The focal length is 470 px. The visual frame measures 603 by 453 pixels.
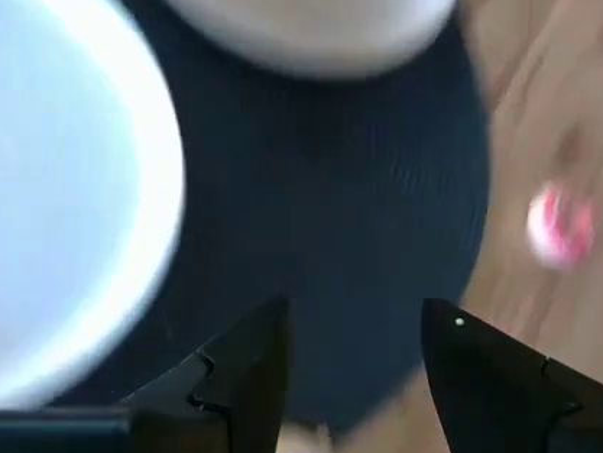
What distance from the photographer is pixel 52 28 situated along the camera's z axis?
20.8 centimetres

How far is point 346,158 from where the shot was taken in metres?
0.255

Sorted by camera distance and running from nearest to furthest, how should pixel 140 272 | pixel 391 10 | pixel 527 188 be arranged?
pixel 140 272, pixel 391 10, pixel 527 188

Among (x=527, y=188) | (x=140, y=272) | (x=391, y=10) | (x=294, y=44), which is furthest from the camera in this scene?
(x=527, y=188)

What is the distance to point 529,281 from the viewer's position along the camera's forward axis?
28.7cm

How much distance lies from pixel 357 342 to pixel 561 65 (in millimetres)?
253

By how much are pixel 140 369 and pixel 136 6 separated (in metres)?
0.171

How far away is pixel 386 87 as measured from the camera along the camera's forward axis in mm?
272

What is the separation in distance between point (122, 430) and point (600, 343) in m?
0.345

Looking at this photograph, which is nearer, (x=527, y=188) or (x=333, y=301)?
(x=333, y=301)

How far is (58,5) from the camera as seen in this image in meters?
0.203

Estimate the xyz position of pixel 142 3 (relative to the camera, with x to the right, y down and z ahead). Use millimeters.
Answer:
(-77, -108, 232)

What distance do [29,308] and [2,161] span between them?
2.45 inches

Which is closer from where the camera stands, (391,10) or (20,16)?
(20,16)

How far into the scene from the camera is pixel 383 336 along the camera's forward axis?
0.245m

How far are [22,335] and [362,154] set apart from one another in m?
0.180

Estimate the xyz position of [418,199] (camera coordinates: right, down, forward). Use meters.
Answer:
(0.067, -0.016, 0.267)

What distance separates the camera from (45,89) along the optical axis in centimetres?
20.8

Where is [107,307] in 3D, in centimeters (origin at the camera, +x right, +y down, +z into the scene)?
(-7.5, 3.2, 18.5)

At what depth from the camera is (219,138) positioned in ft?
0.768

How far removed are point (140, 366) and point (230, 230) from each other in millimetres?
73

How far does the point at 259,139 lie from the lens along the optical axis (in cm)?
24.1

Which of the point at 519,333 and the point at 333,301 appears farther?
the point at 519,333
